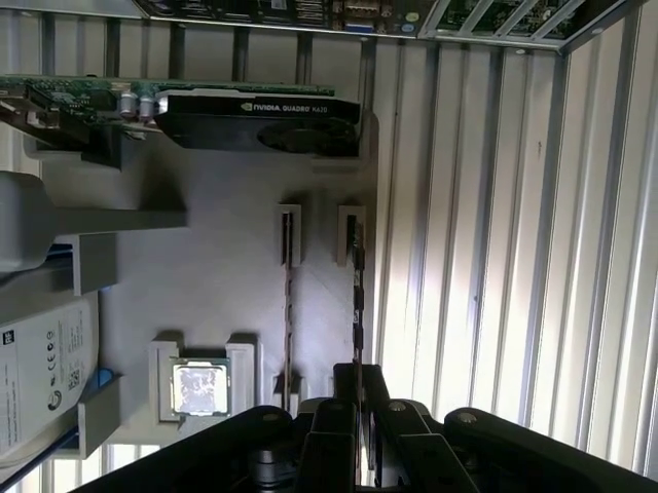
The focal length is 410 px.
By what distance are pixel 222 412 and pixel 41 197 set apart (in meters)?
0.173

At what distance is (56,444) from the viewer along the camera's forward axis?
0.217 m

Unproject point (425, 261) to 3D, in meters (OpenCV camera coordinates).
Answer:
(0.060, 0.007, 0.256)

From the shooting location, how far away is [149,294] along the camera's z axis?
0.251 m

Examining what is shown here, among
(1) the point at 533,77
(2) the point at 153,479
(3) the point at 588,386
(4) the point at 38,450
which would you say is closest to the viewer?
(2) the point at 153,479

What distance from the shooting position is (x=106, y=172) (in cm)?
24.4

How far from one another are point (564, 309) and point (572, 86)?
14.0 centimetres

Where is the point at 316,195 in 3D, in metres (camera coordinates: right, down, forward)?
(-0.008, -0.033, 0.247)

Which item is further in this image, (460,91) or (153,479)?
(460,91)

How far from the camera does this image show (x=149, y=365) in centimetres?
24.5

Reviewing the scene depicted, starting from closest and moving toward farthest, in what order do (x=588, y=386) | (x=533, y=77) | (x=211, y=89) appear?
(x=211, y=89), (x=533, y=77), (x=588, y=386)

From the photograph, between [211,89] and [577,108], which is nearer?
[211,89]

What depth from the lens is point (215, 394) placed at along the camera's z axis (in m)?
0.247

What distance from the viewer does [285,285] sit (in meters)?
0.251

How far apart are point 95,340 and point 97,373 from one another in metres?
0.024

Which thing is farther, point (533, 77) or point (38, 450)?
point (533, 77)

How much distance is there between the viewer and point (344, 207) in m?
0.245

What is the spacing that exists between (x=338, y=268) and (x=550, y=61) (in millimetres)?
181

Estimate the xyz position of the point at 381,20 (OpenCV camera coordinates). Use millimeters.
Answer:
(28, -122, 212)

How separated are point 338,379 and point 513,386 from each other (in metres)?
0.172

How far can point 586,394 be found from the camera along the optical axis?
267 mm

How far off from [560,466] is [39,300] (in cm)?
22.6

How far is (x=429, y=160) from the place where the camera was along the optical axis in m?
0.250
